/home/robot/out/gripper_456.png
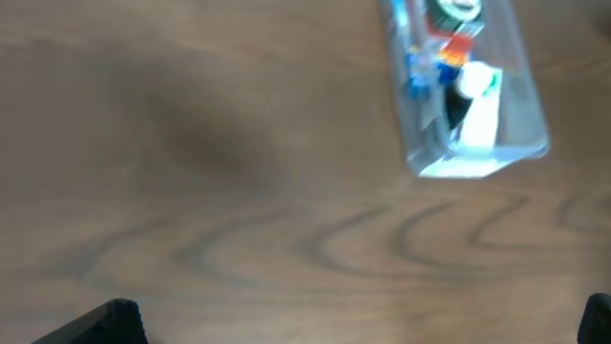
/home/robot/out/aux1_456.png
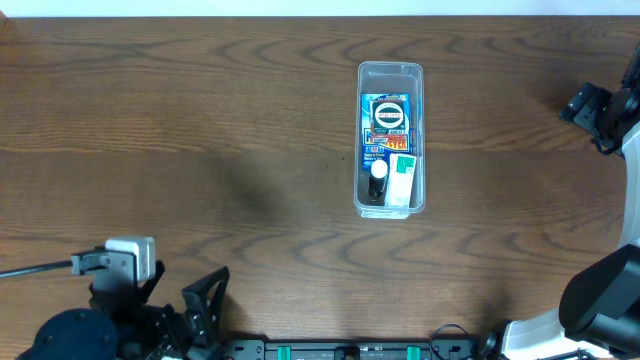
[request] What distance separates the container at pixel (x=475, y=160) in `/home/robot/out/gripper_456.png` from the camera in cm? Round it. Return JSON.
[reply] {"value_cm": 46}
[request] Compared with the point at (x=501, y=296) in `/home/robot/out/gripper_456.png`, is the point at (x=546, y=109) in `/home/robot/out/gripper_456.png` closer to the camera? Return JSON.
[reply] {"value": false}
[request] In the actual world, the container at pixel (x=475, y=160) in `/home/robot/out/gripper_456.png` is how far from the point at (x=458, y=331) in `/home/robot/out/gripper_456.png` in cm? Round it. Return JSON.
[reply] {"value_cm": 18}
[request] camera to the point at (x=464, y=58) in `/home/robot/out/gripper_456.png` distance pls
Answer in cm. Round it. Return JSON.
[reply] {"value_cm": 57}
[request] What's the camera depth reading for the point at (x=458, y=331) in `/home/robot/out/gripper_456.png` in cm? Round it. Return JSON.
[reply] {"value_cm": 46}
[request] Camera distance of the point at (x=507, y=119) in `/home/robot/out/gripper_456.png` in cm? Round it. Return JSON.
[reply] {"value_cm": 52}
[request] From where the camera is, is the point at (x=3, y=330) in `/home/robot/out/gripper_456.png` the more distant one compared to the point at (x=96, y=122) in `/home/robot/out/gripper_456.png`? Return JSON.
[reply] {"value": false}
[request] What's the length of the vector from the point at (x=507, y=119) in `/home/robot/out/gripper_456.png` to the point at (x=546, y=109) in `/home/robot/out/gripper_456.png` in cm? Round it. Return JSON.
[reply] {"value_cm": 14}
